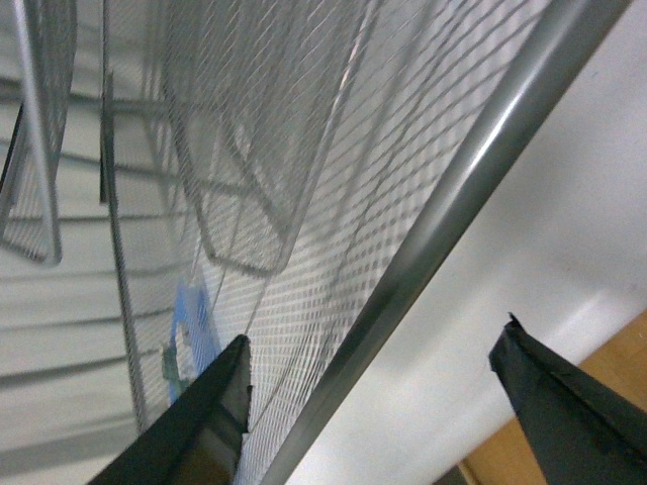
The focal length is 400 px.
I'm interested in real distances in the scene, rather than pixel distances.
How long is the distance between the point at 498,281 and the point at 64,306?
0.667m

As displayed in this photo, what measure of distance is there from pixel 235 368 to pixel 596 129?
0.126 m

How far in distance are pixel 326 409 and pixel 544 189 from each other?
10.4cm

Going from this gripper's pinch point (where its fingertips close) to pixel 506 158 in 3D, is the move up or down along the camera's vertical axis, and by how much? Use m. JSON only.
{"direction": "up", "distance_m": 0.038}

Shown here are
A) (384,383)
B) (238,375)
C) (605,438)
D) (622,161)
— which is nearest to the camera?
(605,438)

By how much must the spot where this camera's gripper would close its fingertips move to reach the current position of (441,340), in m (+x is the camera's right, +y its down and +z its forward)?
(0.045, 0.019, 0.080)

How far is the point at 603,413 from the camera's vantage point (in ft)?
0.226

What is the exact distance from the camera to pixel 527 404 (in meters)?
0.088

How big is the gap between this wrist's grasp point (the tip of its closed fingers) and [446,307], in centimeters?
9.0

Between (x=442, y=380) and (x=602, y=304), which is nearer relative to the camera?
(x=602, y=304)

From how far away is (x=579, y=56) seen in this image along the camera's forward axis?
66mm

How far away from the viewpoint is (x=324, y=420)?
101 mm

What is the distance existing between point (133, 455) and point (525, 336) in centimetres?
8.2

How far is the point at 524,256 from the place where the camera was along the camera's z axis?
145mm

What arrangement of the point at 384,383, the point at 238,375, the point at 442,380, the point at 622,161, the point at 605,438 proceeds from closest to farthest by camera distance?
the point at 605,438 → the point at 238,375 → the point at 622,161 → the point at 442,380 → the point at 384,383

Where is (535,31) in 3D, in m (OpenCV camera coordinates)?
(0.036, -0.037, 0.068)

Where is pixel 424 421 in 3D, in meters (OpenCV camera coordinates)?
(0.048, 0.084, 0.192)

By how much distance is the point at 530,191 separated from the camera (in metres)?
0.142

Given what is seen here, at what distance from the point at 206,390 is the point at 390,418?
162mm

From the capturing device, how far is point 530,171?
0.142m

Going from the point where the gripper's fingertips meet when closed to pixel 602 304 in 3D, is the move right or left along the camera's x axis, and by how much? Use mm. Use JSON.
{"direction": "right", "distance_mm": 79}

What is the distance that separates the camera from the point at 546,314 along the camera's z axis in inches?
5.45

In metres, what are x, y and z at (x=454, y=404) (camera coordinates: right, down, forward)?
(0.057, 0.069, 0.175)

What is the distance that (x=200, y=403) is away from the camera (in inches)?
2.92

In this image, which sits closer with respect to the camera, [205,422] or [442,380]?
[205,422]

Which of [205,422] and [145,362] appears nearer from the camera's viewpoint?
[205,422]

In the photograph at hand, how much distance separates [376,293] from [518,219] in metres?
0.086
